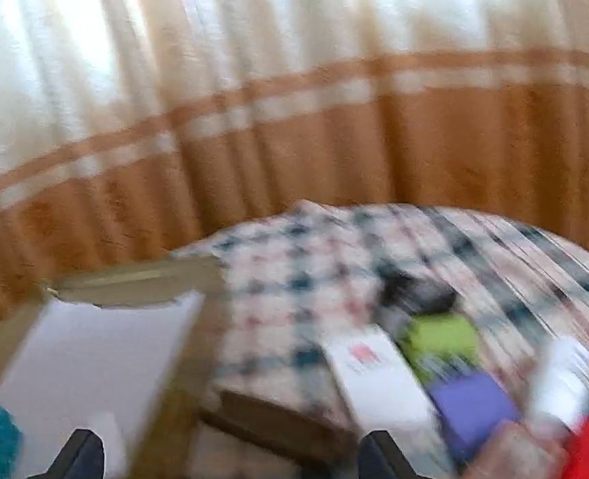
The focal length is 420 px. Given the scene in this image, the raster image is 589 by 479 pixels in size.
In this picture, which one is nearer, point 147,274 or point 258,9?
point 147,274

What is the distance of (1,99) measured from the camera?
609 millimetres

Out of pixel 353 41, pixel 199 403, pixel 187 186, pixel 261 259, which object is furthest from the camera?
pixel 187 186

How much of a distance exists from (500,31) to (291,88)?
1.412 feet

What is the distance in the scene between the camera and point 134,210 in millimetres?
705

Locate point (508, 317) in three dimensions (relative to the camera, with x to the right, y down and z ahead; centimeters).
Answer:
(16.0, 4.9, 27.7)

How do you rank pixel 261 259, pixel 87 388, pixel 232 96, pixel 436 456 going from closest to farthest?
1. pixel 436 456
2. pixel 87 388
3. pixel 261 259
4. pixel 232 96

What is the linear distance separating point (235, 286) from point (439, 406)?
0.798ft

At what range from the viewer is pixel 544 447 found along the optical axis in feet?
0.51

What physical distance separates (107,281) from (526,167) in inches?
30.52

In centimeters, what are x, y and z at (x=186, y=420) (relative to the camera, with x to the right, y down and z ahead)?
(-6.1, 10.2, 21.7)

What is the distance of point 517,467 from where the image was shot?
0.499 feet

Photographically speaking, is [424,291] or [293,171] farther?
[293,171]

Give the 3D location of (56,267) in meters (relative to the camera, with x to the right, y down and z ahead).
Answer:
(-0.462, 0.040, 0.726)

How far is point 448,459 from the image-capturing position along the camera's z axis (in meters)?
0.18

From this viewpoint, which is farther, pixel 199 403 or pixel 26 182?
pixel 26 182

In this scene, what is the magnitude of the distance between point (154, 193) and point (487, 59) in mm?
637

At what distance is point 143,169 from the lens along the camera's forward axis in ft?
2.25

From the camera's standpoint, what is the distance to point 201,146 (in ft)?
2.16

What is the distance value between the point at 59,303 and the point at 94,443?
1.140 ft

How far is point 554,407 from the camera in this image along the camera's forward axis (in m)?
0.17

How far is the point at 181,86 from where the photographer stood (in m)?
0.62

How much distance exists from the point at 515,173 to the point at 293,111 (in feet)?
1.50
